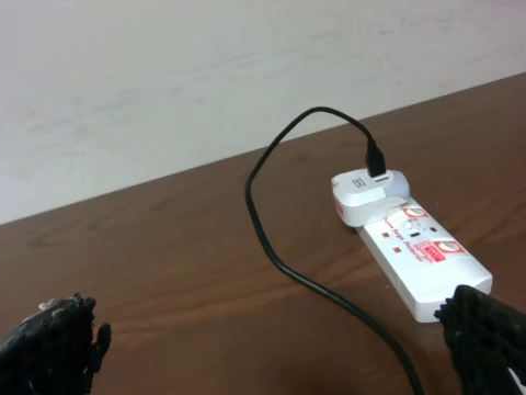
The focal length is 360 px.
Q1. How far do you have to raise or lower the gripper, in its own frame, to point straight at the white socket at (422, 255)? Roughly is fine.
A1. Go 4 inches down.

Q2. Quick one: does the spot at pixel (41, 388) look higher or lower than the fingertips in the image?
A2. The spot at pixel (41, 388) is lower in the image.

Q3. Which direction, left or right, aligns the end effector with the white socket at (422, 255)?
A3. Pretty sure it's right.

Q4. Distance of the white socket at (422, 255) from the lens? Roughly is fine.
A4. That's 11 inches.

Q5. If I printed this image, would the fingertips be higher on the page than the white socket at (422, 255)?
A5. No.

